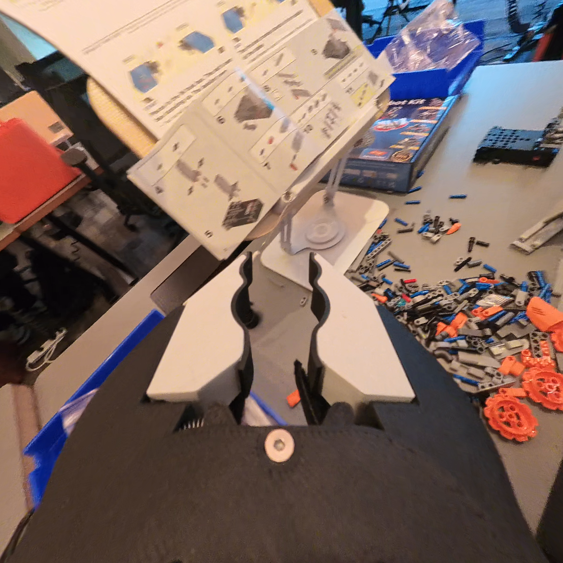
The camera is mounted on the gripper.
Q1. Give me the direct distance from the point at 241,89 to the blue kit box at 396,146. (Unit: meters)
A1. Roughly 0.321 metres in a straight line.

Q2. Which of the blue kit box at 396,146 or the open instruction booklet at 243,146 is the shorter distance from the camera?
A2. The open instruction booklet, by the look of it.

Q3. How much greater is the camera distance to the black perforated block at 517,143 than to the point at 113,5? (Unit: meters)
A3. Estimated 0.152 metres.

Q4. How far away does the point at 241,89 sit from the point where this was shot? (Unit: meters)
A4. The point at 241,89 sits about 0.247 metres away.

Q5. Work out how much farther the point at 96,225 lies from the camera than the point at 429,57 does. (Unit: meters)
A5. Looks like 1.906 metres.

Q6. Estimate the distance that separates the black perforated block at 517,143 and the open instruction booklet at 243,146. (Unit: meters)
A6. Somewhere around 0.474 metres.

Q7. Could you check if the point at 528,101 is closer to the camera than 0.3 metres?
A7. No.

